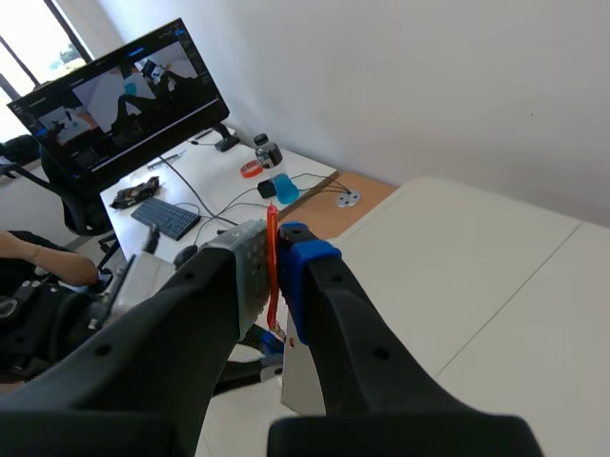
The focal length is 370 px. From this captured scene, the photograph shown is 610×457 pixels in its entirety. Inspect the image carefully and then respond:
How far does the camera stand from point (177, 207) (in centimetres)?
138.0

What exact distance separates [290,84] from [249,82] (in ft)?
0.920

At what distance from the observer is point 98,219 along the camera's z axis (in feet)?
8.236

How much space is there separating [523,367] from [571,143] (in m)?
0.393

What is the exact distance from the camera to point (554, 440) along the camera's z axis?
0.327 meters

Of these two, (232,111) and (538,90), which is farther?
(232,111)

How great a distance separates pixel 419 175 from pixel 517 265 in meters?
0.493

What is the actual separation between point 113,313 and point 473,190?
54.4cm

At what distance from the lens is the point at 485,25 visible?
578 millimetres

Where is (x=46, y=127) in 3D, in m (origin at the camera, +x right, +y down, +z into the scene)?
(-0.855, -0.322, 1.190)

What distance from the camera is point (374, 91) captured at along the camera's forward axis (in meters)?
0.880

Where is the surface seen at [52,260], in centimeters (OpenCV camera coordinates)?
(-85.3, 11.3, 122.1)

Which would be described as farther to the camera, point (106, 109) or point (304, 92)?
point (106, 109)

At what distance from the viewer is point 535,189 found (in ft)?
2.256

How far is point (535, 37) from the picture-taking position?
532 mm

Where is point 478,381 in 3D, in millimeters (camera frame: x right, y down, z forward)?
(176, 162, 385)

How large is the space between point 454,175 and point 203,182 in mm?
998

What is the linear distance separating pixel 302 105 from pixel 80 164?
0.796 m

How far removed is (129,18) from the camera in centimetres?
203.7

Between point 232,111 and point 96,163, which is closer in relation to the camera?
point 96,163

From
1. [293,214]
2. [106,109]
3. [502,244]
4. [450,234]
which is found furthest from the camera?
[106,109]

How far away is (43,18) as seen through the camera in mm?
2740

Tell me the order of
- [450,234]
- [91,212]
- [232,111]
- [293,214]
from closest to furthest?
[450,234] → [293,214] → [232,111] → [91,212]
